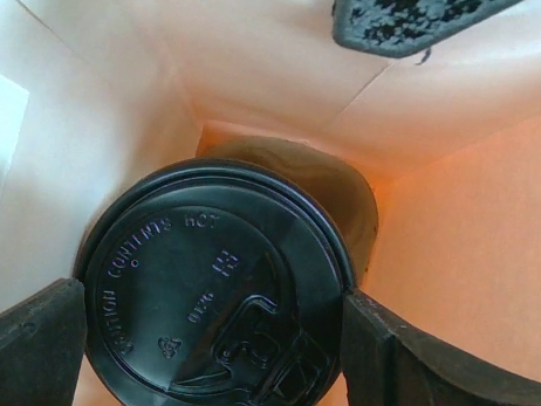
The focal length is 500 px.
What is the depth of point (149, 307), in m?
0.15
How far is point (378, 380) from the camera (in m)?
0.10
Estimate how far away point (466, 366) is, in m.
0.09
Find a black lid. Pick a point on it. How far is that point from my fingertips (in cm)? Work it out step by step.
Where the fingertips would meet: at (211, 295), depth ~ 14.9 cm
Black lid: at (213, 272), depth ~ 14.3 cm
Forward = object depth - fingertip depth = 14.3 - 14.9 = -0.6 cm
Right of the fingertips ~ 0.1 cm
Down from the fingertips ~ -0.7 cm
Distance = sqrt(forward**2 + right**2 + down**2) = sqrt((-0.6)**2 + 0.1**2 + (-0.7)**2) = 0.9 cm
